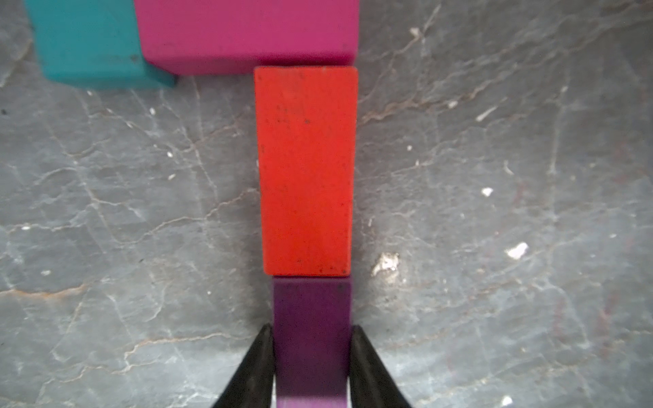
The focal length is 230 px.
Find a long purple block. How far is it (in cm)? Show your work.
Location: (311, 323)
Opposite edges: (274, 342), (349, 342)
Size in pixels = 349 - 274 = 75 px
Real size: about 2.7 cm
Distance = focal length * real size / size in pixels = 230 * 2.7 / 75 = 8.3 cm
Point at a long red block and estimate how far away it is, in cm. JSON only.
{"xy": [318, 200], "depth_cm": 7.1}
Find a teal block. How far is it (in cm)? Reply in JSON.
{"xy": [87, 41], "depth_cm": 6.4}
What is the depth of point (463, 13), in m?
0.07
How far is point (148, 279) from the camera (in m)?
0.10
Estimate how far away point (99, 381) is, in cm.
10.8
